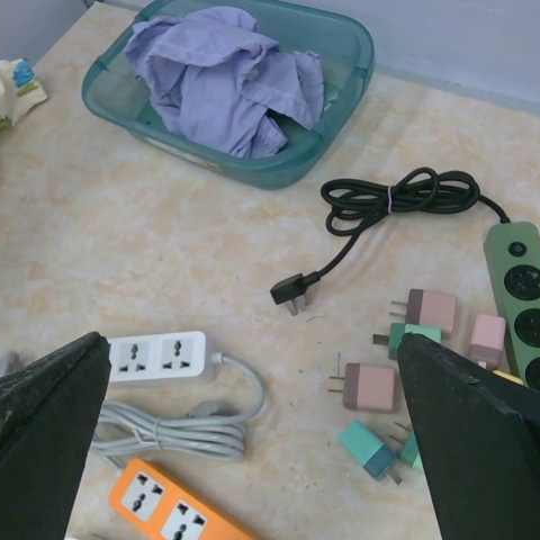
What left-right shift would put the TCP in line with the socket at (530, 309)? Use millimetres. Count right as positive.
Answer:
241
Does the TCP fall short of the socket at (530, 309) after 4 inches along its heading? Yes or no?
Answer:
Yes
